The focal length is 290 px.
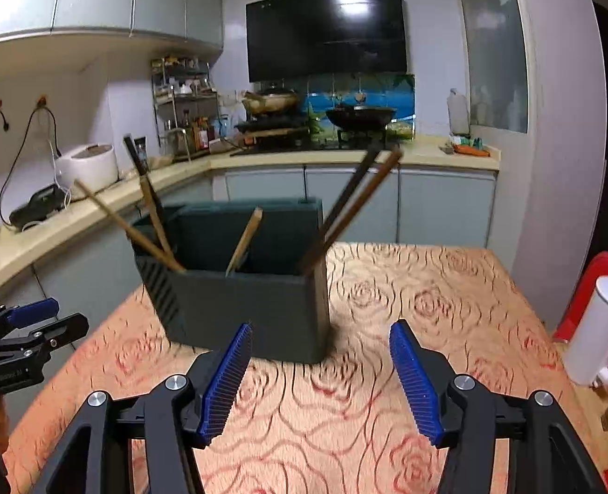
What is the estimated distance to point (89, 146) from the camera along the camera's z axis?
0.87 m

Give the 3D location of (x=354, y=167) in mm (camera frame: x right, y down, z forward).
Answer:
(187, -299, 1040)

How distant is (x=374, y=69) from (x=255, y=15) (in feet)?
2.43

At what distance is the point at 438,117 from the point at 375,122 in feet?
1.56

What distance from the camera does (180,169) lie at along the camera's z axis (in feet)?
3.56

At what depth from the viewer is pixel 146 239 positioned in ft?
0.86

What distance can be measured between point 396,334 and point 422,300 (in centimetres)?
29.5

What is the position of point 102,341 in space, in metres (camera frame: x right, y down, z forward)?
(-0.307, 0.138, 0.337)

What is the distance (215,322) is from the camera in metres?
0.29

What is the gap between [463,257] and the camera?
0.46 m

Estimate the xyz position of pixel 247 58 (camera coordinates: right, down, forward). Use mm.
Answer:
(-356, -1137, 1434)

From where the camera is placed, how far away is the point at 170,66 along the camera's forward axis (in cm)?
115.6

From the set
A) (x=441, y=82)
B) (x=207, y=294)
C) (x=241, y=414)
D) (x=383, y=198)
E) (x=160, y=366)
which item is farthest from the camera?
(x=441, y=82)

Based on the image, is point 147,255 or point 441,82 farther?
point 441,82

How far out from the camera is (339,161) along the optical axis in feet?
3.42

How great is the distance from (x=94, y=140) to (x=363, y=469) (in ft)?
5.11

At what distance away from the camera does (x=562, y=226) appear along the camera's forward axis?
61.9 cm

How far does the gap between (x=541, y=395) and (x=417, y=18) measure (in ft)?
5.62

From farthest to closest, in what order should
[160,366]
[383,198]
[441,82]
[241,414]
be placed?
[441,82] > [383,198] > [160,366] > [241,414]

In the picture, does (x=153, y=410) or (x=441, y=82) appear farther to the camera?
(x=441, y=82)

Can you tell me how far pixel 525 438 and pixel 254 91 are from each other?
1808 millimetres

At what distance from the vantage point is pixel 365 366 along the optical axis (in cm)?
28.3

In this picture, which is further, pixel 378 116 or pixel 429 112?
pixel 429 112
